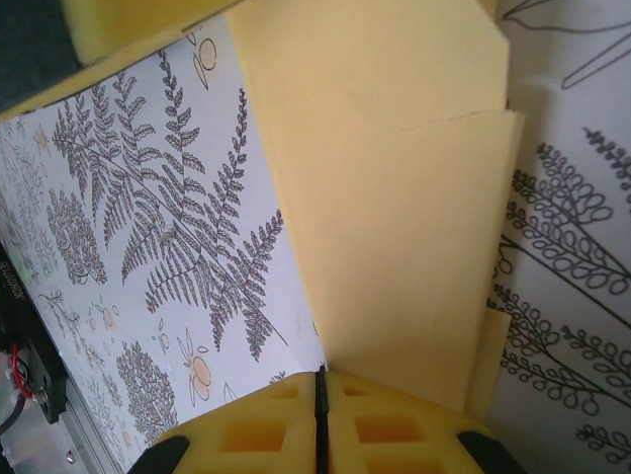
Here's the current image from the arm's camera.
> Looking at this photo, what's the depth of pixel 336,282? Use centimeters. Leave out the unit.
8.4
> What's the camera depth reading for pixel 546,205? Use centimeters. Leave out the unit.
5.6
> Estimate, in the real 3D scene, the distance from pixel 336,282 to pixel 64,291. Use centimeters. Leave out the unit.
21.3
